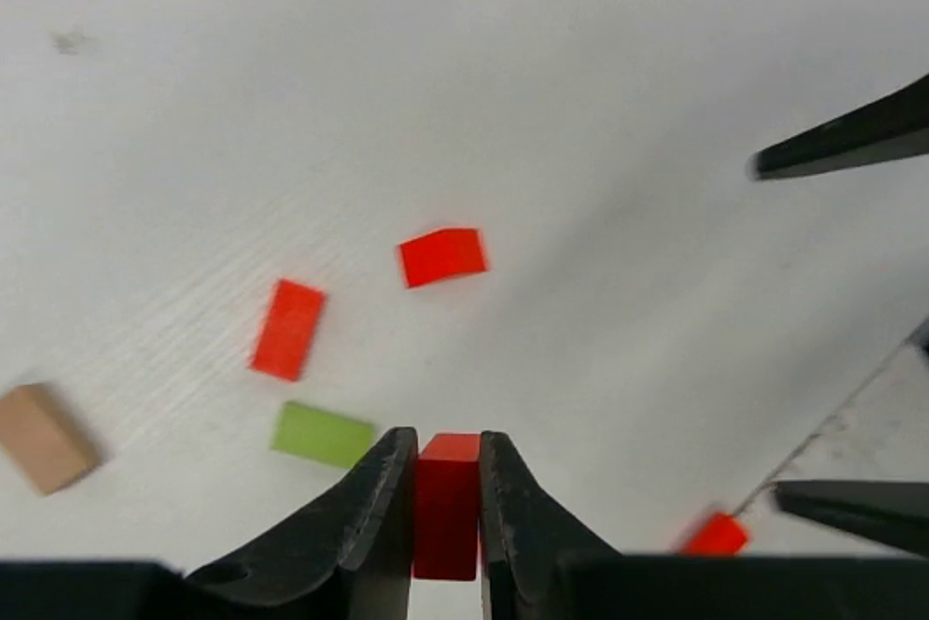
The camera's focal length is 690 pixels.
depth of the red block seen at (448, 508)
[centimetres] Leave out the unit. 13.3
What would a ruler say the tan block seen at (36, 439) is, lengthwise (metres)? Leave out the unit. 0.051
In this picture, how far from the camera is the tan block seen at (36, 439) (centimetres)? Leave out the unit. 32.2
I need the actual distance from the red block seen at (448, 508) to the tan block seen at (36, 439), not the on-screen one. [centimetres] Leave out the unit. 27.8
